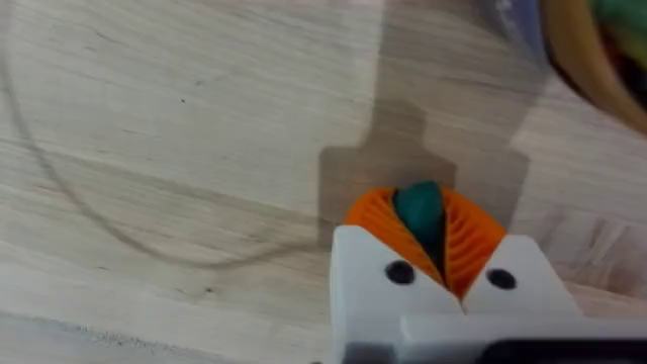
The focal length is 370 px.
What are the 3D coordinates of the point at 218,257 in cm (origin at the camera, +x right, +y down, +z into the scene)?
(-6.3, 4.4, 22.6)

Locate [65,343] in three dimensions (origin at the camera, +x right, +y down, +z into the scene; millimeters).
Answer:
(-190, 117, 274)

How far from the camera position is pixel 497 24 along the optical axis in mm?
157

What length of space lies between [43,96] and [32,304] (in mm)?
159

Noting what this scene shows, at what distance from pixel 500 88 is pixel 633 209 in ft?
0.346

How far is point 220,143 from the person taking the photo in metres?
0.189

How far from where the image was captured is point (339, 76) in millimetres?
171

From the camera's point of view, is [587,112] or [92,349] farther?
[92,349]

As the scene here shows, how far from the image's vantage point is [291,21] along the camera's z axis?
0.526ft

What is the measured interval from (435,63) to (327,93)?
5.1cm

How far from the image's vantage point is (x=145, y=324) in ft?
0.849

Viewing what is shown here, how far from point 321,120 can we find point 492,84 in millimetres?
81

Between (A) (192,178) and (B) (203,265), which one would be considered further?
(B) (203,265)

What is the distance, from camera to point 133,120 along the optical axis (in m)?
0.186

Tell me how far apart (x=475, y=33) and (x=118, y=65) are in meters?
0.163

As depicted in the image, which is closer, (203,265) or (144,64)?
(144,64)

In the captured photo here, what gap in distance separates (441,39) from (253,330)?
0.214 meters

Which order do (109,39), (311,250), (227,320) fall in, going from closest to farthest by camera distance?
(109,39) < (311,250) < (227,320)

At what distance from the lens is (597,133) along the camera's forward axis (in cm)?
17.8

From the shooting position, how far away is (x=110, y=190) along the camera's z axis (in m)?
0.206

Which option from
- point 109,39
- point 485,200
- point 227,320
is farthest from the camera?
point 227,320

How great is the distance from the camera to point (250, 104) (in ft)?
0.587

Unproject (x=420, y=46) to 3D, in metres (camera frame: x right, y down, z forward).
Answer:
(0.044, -0.062, 0.163)
